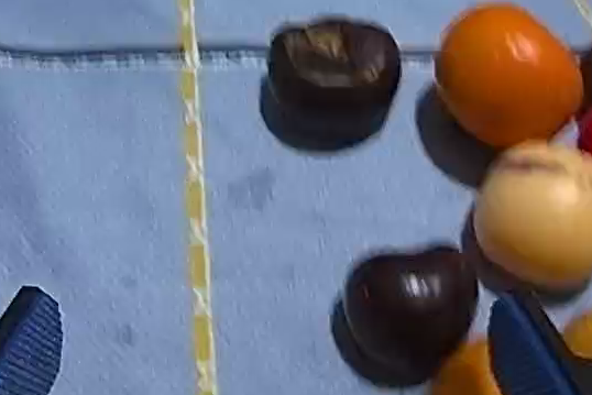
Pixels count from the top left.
Q1. If the left and right halves of the photo were swapped, would the orange at (505, 77) end up in the left half?
A1. yes

Q2. With the least rotation, the arm should get the orange at (505, 77) off the edge of the image. Should the camera yaw right or left?
A2. left

